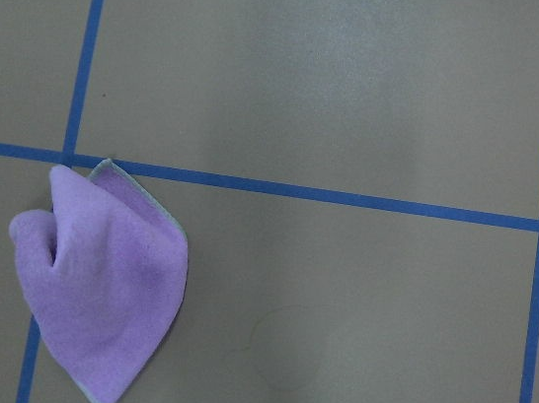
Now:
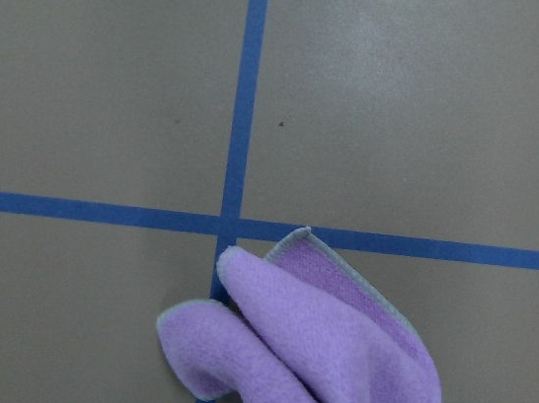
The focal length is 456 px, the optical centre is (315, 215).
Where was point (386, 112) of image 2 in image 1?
[172, 90]
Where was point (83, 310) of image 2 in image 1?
out of view
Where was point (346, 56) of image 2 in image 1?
[148, 53]
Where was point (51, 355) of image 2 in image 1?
out of view
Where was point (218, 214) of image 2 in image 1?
[61, 150]
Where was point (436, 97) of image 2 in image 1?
[205, 81]
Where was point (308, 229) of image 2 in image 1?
[109, 160]
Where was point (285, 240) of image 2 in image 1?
[98, 167]
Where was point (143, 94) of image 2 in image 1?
[19, 75]
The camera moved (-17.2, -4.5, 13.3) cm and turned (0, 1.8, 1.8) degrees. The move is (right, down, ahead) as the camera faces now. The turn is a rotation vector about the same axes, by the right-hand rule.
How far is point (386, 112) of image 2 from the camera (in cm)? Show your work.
Same point in image 1: (172, 90)
Lens distortion: small
With the camera's turn undone = (172, 90) rotated by (0, -1.8, -1.8) degrees = (152, 94)
Disparity in x = 152 - 386 = -234 px
Pixels from centre = 152 - 315 = -163 px
Depth = (focal length · move right - pixels from centre · move ahead) / disparity = (456 · (-17.2) - (-163) · 13.3) / (-234) = (-7843.2 - (-2167.9)) / (-234) = -5675.3 / (-234) = 24.3 cm
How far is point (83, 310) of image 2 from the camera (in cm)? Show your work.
Same point in image 1: out of view, so can't triangulate
Depth ≈ 22.8 cm
